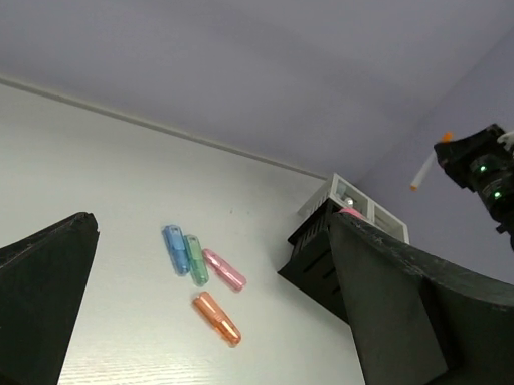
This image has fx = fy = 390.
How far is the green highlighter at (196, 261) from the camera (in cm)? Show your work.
True size ≈ 8.3 cm
Edges: (189, 235), (202, 285)
Apparent size = sqrt((202 - 189)^2 + (285 - 235)^2) = 52 px
Distance from the camera = focal length * true size / apparent size = 390 * 8.3 / 52 = 62.3 cm
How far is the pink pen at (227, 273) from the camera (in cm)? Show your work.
True size ≈ 8.0 cm
Edges: (203, 253), (242, 286)
Apparent size = sqrt((242 - 203)^2 + (286 - 253)^2) = 51 px
Distance from the camera = focal length * true size / apparent size = 390 * 8.0 / 51 = 61.2 cm
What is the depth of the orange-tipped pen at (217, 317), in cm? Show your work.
True size ≈ 8.3 cm
Edges: (199, 295), (237, 343)
Apparent size = sqrt((237 - 199)^2 + (343 - 295)^2) = 61 px
Distance from the camera = focal length * true size / apparent size = 390 * 8.3 / 61 = 53.1 cm
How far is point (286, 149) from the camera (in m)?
0.997
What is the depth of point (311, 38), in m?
0.797
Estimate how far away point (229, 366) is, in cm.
51.0
